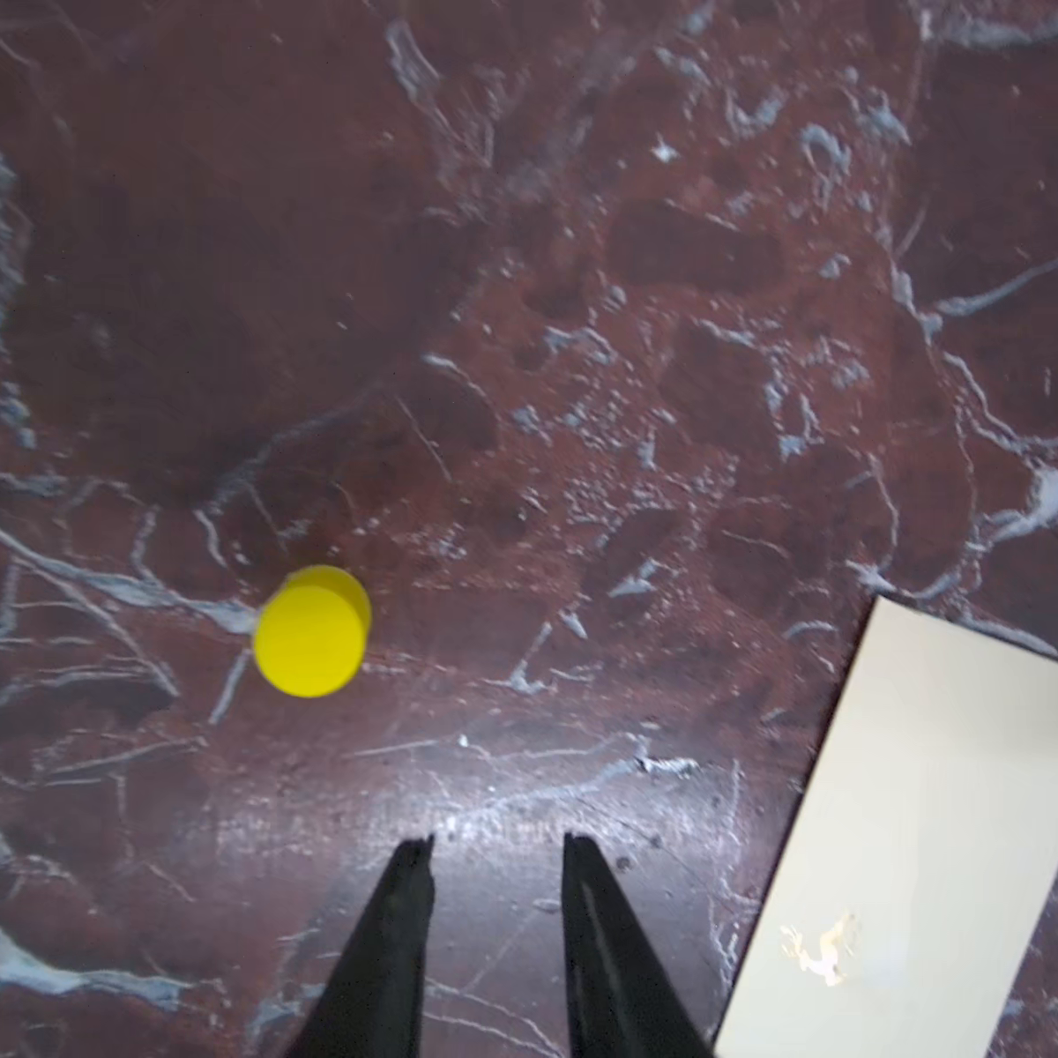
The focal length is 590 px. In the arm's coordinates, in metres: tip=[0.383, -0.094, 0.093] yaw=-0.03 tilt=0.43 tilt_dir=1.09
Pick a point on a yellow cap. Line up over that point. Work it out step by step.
Yellow cap: pixel (316, 619)
Where the gripper would land: (441, 692)
Error right in the picture ≈ -0.032 m
Error up in the picture ≈ 0.027 m
Picture right, in the arm's axes = (cos(yaw), sin(yaw)) = (cos(-0.03), sin(-0.03)) = (1.000, -0.030)
Picture up, in the arm's axes = (-sin(yaw), cos(yaw)) = (0.030, 1.000)
Move = error right × picture right + error up × picture up = -0.032 × (1.000, -0.030) + 0.027 × (0.030, 1.000) = (-0.031, 0.028) m
Goal = tip + move = (0.383, -0.094) + (-0.031, 0.028) = (0.352, -0.066) m
Distance to move = √((-0.031)² + 0.028²) = 0.042 m
Lined up before the move (within 0.02 m)? 0.042 ≥ 0.02, so no
